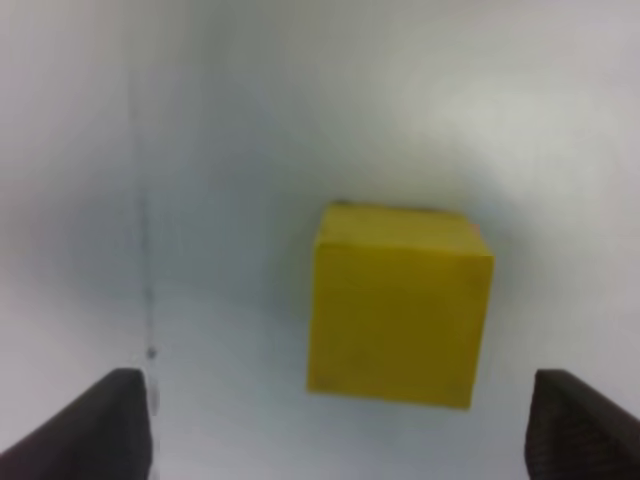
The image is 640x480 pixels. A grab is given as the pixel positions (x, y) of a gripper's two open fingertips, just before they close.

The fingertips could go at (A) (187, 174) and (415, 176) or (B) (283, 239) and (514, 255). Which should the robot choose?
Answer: B

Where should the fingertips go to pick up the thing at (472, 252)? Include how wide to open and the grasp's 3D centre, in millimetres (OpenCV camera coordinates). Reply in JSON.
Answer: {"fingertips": [[285, 273], [506, 289]], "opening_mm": 65, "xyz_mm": [22, 13, 180]}

